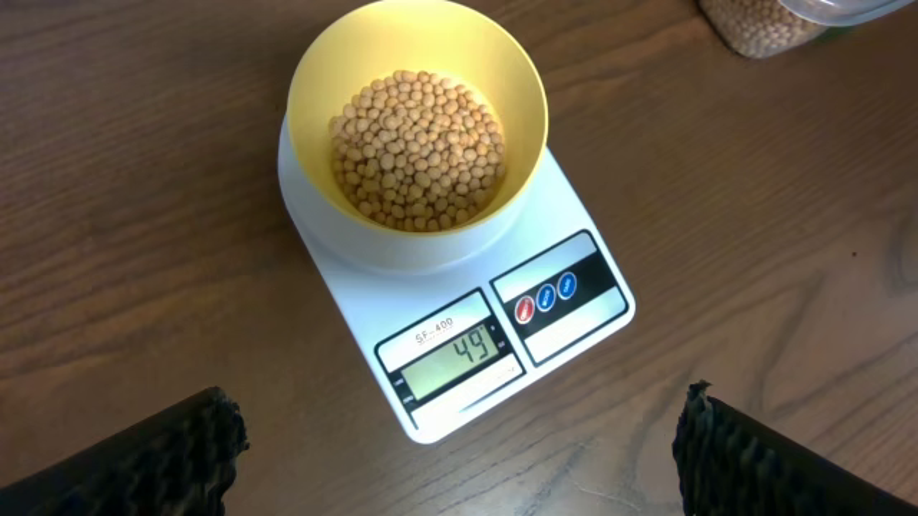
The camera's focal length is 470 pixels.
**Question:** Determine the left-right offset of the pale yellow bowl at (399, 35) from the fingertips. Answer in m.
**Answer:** About 0.031 m left.

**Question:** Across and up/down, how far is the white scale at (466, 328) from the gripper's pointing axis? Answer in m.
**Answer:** Shift 0.003 m right and 0.075 m down.

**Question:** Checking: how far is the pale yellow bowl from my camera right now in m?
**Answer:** It's roughly 0.232 m from the lens.

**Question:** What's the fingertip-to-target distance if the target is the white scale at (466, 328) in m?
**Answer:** 0.161 m.

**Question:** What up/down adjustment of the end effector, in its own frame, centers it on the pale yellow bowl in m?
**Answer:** About 0.071 m up.

